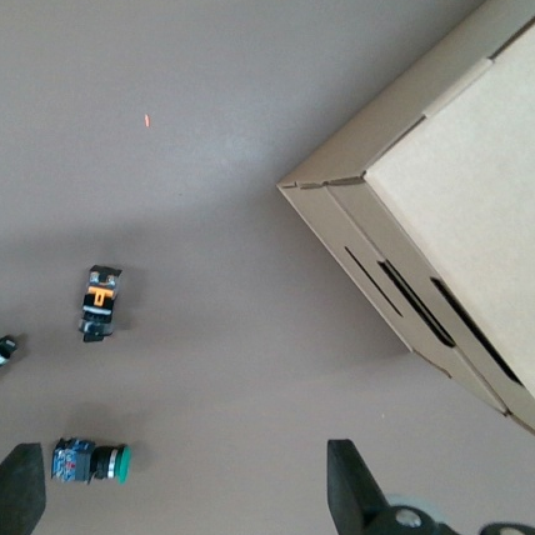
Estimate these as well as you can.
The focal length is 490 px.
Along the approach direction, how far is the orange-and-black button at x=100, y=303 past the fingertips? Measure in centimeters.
31.4 cm forward.

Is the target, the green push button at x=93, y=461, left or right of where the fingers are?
For the green push button at x=93, y=461, it's left.

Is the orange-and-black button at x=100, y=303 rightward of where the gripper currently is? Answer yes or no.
No.

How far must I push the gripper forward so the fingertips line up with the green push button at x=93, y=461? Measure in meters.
I'd say 0.333 m.

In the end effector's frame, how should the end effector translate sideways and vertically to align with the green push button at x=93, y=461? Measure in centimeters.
Go 11.9 cm left and 18.1 cm down.

